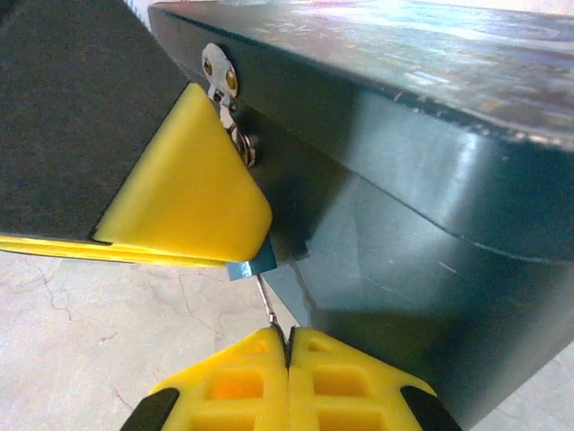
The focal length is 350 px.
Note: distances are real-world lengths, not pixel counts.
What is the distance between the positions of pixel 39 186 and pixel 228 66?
1.98 inches

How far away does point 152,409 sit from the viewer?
5.9 centimetres

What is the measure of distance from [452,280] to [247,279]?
144mm

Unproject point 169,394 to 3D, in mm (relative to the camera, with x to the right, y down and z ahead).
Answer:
(-20, 32, 63)

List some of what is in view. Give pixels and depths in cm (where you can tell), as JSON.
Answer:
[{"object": "hasp", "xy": [220, 73], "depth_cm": 9.0}, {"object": "tin", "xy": [421, 179], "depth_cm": 4.8}, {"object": "tiny blue padlock", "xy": [251, 268], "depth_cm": 9.6}, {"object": "key", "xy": [265, 294]}]

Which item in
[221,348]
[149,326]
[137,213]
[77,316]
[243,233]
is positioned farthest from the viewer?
[77,316]

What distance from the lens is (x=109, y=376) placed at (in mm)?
179

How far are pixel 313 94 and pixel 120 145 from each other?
35mm

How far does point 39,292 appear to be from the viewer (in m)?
0.243

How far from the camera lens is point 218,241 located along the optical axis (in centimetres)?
8.1

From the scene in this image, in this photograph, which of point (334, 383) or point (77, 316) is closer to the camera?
point (334, 383)

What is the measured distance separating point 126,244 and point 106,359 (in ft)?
0.515

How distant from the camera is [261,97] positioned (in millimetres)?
79

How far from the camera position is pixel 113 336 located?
0.195 metres

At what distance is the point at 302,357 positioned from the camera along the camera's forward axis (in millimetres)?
74

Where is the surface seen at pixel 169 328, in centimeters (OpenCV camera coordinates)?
(-6.0, 5.9, 18.5)

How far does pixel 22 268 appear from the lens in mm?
268

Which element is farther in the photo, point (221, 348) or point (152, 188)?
point (221, 348)
